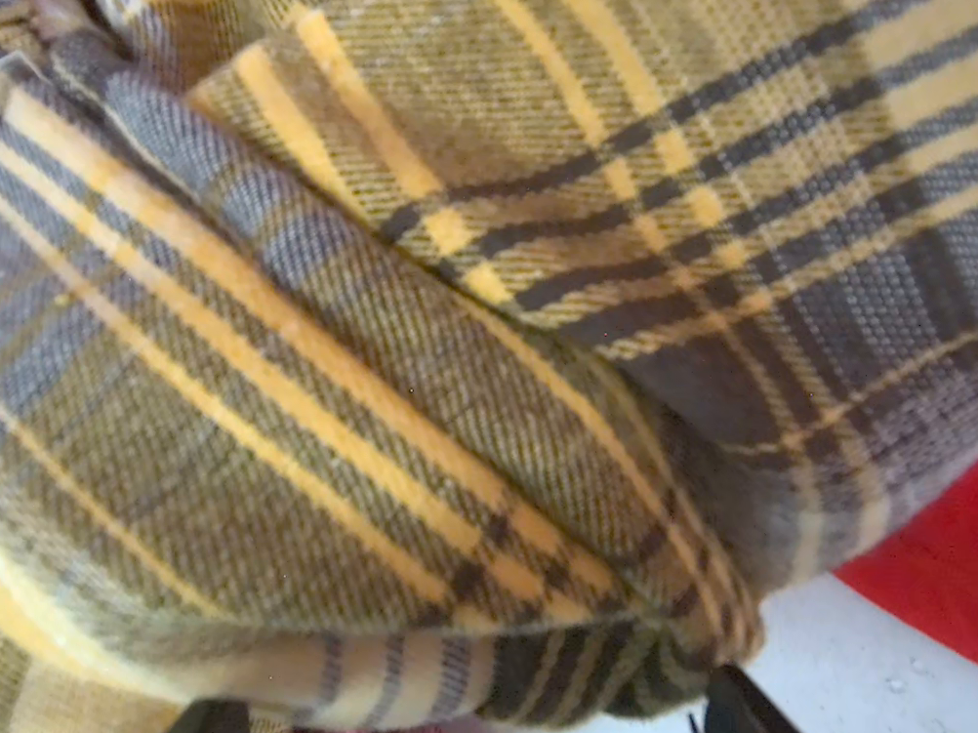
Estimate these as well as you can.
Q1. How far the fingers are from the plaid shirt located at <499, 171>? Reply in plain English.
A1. Straight-line range from the fingertips to the plaid shirt located at <499, 171>: 0.071 m.

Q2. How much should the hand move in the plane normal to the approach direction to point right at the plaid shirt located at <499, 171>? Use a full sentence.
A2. The in-plane displacement from the gripper axis to the plaid shirt located at <499, 171> amounts to 0.005 m right and 0.065 m up.

